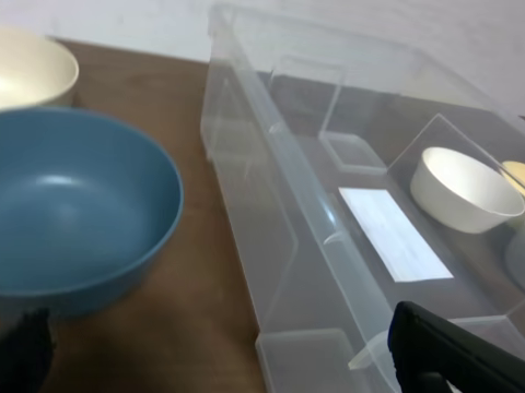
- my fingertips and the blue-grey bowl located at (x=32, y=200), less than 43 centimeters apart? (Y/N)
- Y
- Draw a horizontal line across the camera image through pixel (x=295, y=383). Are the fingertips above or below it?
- The fingertips appear above pixel (x=295, y=383) in the camera image.
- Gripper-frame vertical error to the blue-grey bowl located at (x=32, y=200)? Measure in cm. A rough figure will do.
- The gripper's vertical error to the blue-grey bowl located at (x=32, y=200), expressed in its own frame, is 6 centimeters down.
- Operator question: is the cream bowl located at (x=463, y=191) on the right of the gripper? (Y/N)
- Y
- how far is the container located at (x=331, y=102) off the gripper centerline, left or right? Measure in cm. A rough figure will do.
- Lining my fingers up with the container located at (x=331, y=102) takes a sideways move of 15 centimeters to the right.
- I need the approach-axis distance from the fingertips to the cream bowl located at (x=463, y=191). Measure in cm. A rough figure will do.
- Along where the gripper points, the separation between its tips and the cream bowl located at (x=463, y=191) is 25 centimeters.
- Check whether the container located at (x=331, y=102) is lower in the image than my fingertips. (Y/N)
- N.
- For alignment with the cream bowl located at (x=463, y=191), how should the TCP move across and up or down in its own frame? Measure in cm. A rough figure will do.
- In the gripper frame, pointing the fingers straight at the cream bowl located at (x=463, y=191) calls for a shift of 25 centimeters to the right and 8 centimeters down.
